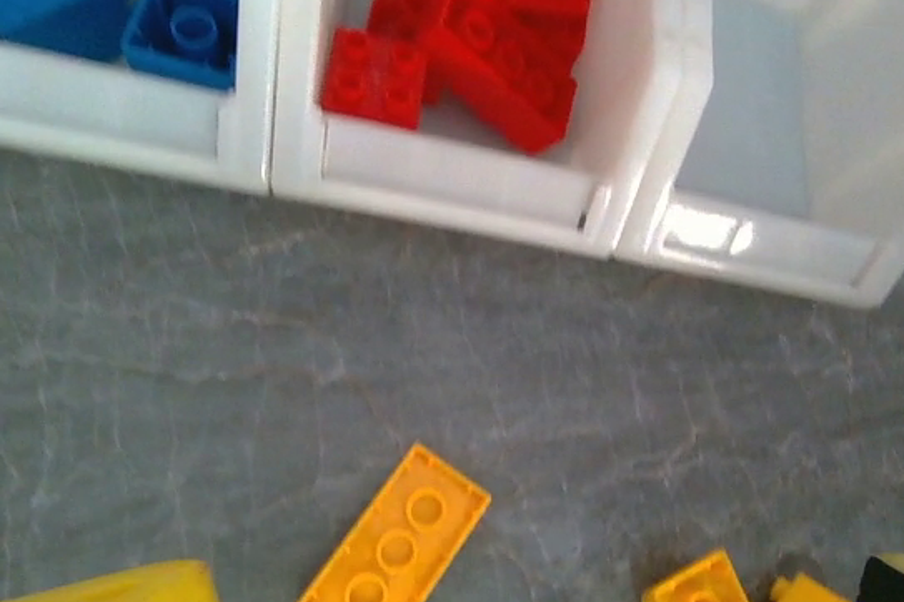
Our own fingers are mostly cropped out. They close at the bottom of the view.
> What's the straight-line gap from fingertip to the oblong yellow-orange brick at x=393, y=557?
about 128 mm
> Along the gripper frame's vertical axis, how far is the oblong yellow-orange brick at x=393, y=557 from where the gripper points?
down 79 mm
